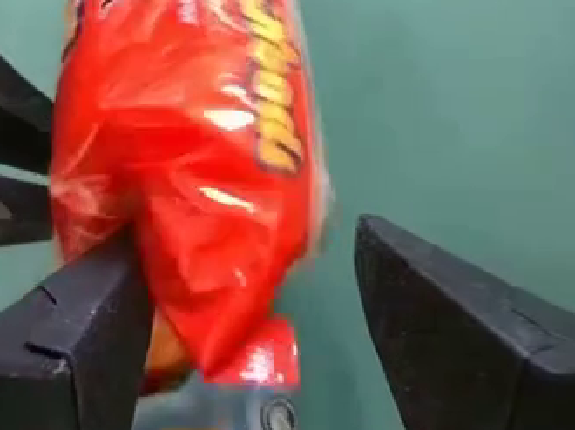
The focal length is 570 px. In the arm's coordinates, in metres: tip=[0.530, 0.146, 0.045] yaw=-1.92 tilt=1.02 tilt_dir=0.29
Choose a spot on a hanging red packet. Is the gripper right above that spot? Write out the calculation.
Hanging red packet: at (182, 117)
Where the gripper would land: (376, 278)
Offset right in the image ≈ 0.012 m, ignoring height (the point only appears left of the landing spot because of the viewpoint)
Offset up in the image ≈ 0.012 m
Image right, in the arm's axes = (cos(yaw), sin(yaw)) = (cos(-1.92), sin(-1.92)) = (-0.342, -0.940)
Image up, in the arm's axes = (-sin(yaw), cos(yaw)) = (0.940, -0.342)
Move = offset right · image right + offset up · image up = 0.012 · (-0.342, -0.940) + 0.012 · (0.940, -0.342) = (0.007, -0.015) m
Goal = tip + move = (0.530, 0.146) + (0.007, -0.015) = (0.537, 0.131) m
Distance to move = √(0.007² + (-0.015)²) = 0.017 m
Lined up (within 0.02 m)? 0.017 < 0.02, so yes
